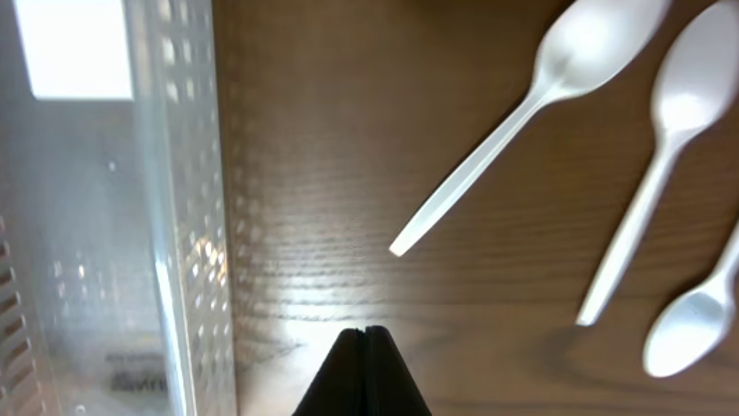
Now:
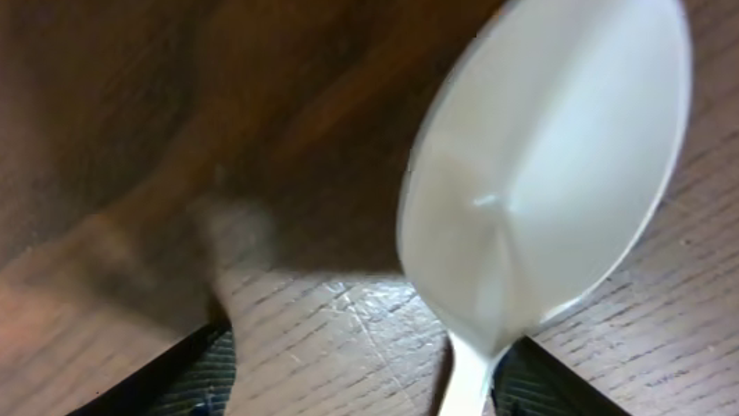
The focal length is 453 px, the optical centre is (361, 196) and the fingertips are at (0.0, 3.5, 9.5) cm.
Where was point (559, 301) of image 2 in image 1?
[580, 88]
